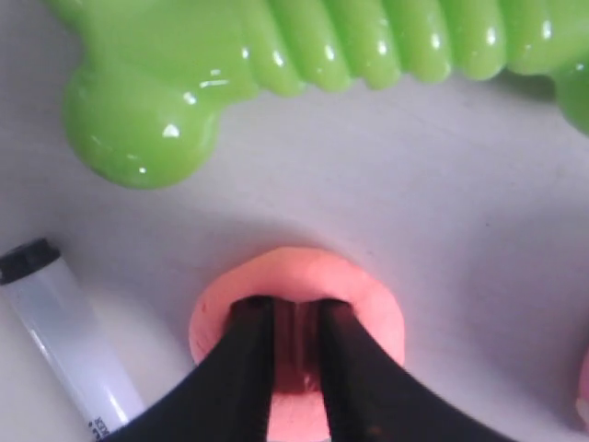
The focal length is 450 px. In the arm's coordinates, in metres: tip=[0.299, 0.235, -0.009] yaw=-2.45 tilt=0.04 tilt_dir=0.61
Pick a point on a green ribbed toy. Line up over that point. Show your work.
Green ribbed toy: at (167, 63)
Where the gripper would land: (298, 330)
Offset right in the image ~ -0.027 m
Offset up in the image ~ 0.068 m
Image right, in the arm's axes = (cos(yaw), sin(yaw)) = (cos(-2.45), sin(-2.45)) = (-0.770, -0.638)
Image up, in the arm's axes = (-sin(yaw), cos(yaw)) = (0.638, -0.770)
Move = offset right * image right + offset up * image up = -0.027 * (-0.770, -0.638) + 0.068 * (0.638, -0.770) = (0.064, -0.035) m
Target = tip + move = (0.299, 0.235) + (0.064, -0.035) = (0.363, 0.200) m
Distance to move = sqrt(0.064**2 + (-0.035)**2) = 0.073 m
Lined up before the move (within 0.02 m)? 0.073 >= 0.02, so no
